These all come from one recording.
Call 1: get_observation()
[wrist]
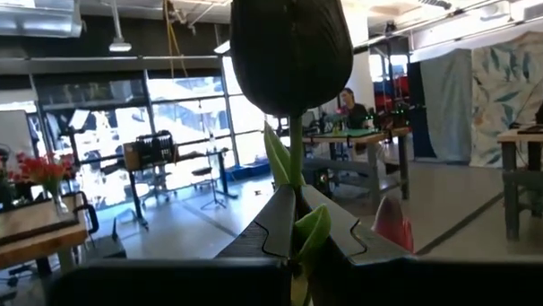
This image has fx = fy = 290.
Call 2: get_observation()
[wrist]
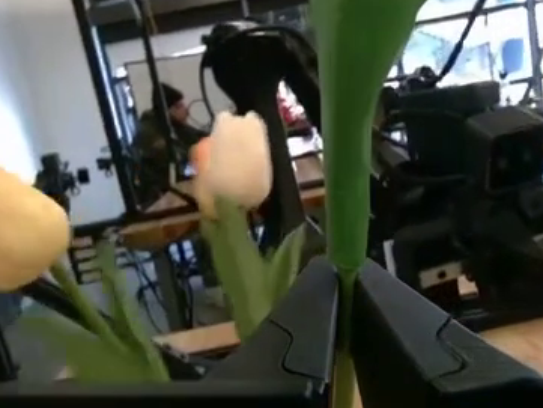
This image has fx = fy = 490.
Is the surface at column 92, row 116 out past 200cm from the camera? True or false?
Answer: True
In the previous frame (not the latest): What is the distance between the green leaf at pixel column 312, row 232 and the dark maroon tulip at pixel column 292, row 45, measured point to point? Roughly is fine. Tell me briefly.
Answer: Estimated: 6cm.
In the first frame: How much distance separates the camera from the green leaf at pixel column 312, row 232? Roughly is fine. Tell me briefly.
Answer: Its depth is about 8cm.
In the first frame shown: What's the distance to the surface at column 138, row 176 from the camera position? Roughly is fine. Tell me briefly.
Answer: 442cm.
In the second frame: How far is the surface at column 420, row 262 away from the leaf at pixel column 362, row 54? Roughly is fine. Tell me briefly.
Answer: Around 23cm.
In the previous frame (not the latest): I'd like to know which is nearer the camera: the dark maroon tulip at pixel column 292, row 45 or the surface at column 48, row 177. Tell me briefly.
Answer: The dark maroon tulip at pixel column 292, row 45 is the nearer one.
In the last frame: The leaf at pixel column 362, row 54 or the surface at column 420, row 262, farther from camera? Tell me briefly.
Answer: It would be the surface at column 420, row 262.
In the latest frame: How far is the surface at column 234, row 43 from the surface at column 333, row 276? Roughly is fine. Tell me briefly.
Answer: About 45cm, straight-line.
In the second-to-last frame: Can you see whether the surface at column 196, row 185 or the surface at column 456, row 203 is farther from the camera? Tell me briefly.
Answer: the surface at column 196, row 185
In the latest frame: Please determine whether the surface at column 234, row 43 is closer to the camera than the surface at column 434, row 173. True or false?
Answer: False
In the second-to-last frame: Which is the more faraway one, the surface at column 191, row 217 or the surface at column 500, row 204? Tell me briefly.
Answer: The surface at column 191, row 217 lies farther out.
